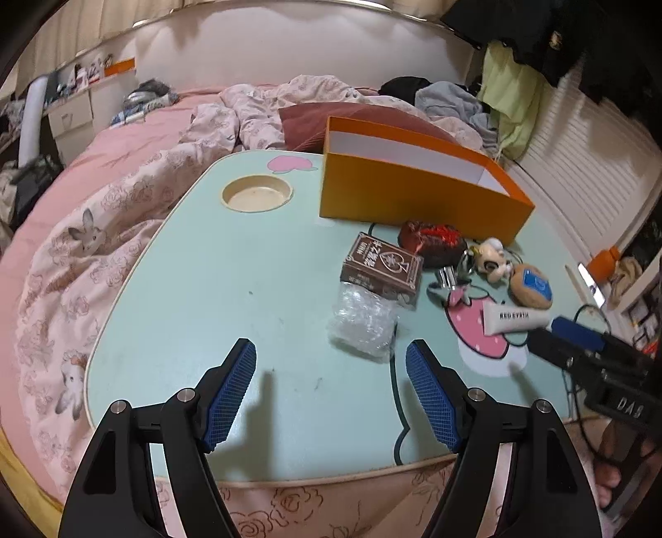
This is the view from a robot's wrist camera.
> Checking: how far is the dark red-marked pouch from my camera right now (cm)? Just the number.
19.6
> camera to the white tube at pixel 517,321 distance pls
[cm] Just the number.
16.7
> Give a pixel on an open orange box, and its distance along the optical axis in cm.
418,195, 21.1 cm
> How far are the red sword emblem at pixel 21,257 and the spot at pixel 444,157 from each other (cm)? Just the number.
red sword emblem not visible
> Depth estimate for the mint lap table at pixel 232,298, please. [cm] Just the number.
16.7
